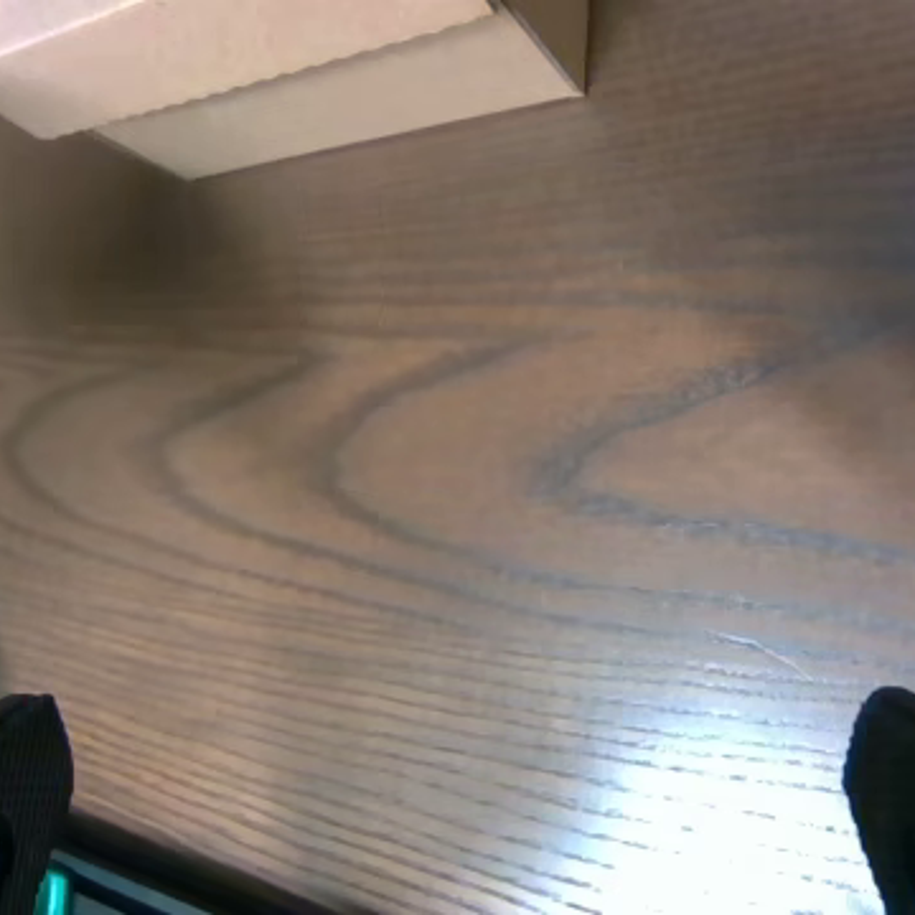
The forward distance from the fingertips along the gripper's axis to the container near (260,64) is 20.8 centimeters.
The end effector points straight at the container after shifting 6.1 centimeters to the left and 7.5 centimeters up.
